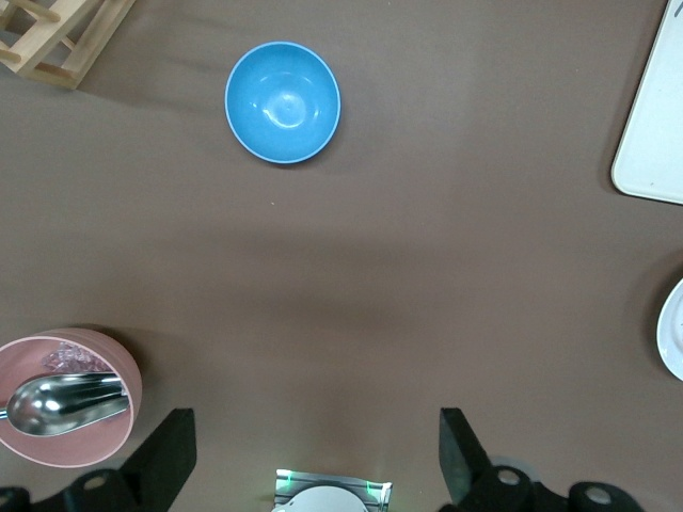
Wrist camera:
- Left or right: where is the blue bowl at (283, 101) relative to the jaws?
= left
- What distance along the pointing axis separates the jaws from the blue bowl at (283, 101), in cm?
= 37
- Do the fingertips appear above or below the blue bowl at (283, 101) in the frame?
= below
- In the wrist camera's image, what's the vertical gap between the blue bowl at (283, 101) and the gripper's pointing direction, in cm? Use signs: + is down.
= -23
